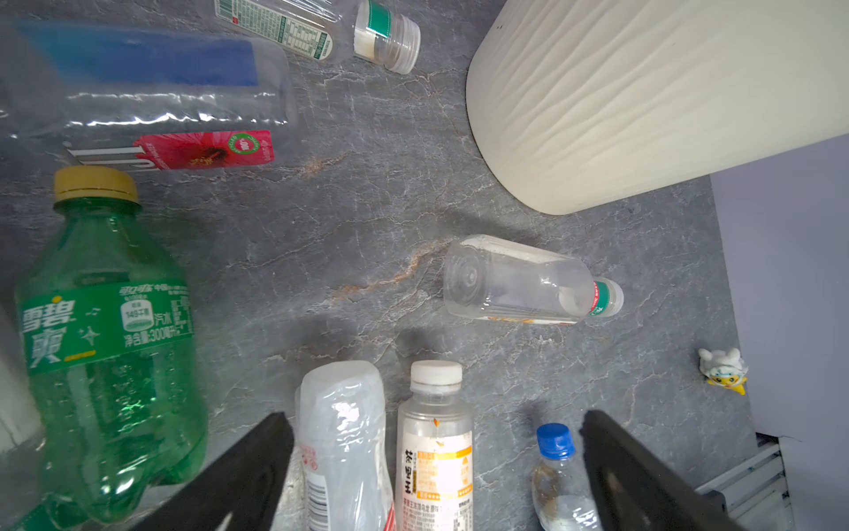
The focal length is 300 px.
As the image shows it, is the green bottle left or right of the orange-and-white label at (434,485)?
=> left
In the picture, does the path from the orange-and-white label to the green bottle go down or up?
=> up
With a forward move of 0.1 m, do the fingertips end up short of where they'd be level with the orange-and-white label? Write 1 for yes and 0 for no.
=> 0
